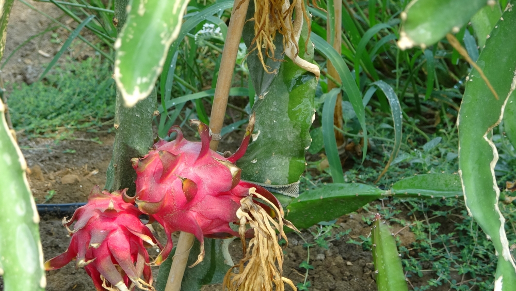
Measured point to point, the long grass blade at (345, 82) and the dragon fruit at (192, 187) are 0.335m apart.
